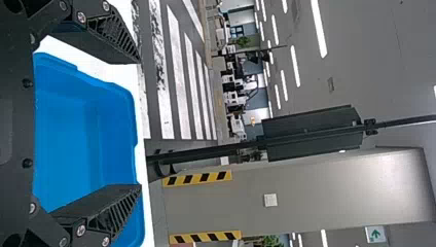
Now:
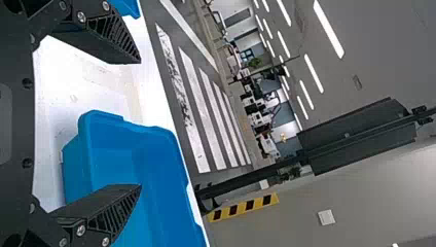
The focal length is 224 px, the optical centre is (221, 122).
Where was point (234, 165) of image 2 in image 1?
[200, 137]
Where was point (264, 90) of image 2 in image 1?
[246, 71]
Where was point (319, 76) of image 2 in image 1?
[299, 70]
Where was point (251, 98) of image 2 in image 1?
[231, 76]
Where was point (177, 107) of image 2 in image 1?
[152, 68]
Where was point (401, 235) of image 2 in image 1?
[330, 223]
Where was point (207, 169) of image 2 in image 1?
[171, 136]
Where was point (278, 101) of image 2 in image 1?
[256, 85]
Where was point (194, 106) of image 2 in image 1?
[171, 71]
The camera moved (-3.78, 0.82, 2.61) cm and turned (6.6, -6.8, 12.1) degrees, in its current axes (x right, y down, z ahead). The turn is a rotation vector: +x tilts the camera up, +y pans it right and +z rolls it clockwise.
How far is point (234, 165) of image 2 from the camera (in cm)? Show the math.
Match in image 1: (200, 137)
Lens distortion: small
With the camera's turn undone = (200, 137) rotated by (-6.6, 6.8, -12.1) degrees = (233, 164)
Shift in x = 233 - 234 = -1 px, too small to triangulate
Estimated depth ≈ 451.7 cm
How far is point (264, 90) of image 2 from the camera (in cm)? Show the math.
Match in image 1: (246, 71)
Lens distortion: small
With the camera's turn undone = (246, 71) rotated by (-6.6, 6.8, -12.1) degrees = (264, 90)
Shift in x = 264 - 264 = 0 px, too small to triangulate
Estimated depth ≈ 866.1 cm
